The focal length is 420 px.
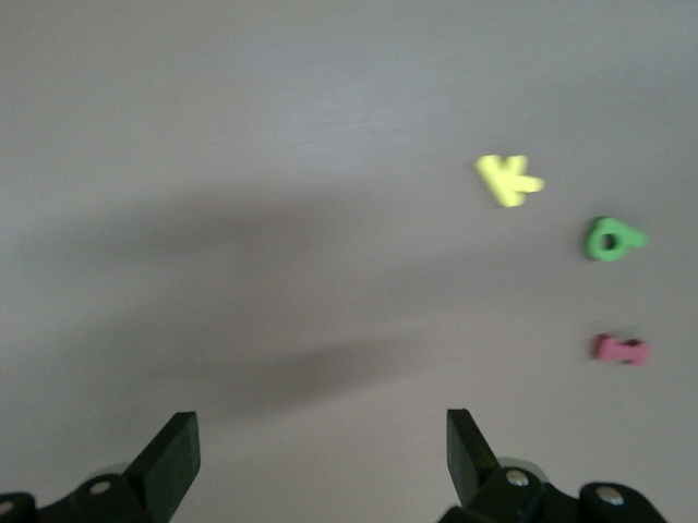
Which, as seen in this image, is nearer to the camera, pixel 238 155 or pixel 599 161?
pixel 238 155

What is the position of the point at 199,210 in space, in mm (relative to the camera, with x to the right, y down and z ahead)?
(-82, -29, 228)

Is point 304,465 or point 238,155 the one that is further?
point 304,465

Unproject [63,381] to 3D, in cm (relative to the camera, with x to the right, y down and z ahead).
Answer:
(-16.5, 6.8, 23.9)

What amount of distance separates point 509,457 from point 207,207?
0.252m

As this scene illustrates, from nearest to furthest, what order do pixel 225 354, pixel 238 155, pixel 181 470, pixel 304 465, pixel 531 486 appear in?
pixel 531 486
pixel 181 470
pixel 238 155
pixel 225 354
pixel 304 465

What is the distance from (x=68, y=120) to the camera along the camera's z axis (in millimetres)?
212

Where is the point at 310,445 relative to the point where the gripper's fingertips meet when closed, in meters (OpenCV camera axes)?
(-0.015, 0.055, 0.101)

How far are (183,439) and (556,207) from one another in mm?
230

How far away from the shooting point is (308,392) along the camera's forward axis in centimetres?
25.7

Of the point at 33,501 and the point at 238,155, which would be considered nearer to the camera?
the point at 33,501

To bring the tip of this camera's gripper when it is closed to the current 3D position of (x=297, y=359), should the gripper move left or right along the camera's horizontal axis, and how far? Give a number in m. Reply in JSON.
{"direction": "left", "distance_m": 0.021}

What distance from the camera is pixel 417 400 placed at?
267 mm

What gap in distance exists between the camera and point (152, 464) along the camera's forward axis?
0.114m

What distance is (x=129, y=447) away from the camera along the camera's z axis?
0.252 m

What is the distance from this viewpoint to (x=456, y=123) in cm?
23.4

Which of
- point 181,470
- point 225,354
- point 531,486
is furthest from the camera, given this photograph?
point 225,354

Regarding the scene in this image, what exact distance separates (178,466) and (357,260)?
142mm

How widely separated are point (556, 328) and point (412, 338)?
0.094 m

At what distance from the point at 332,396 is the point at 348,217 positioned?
0.362 feet

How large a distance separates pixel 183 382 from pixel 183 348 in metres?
0.022

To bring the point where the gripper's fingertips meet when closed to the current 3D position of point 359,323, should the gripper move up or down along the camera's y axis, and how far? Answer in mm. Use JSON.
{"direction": "up", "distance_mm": 24}

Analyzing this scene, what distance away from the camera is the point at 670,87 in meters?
0.244

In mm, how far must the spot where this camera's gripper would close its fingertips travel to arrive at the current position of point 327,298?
92

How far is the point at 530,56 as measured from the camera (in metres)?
0.231

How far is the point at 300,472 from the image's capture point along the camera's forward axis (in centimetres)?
26.9

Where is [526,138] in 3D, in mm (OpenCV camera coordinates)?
(100, -71, 240)
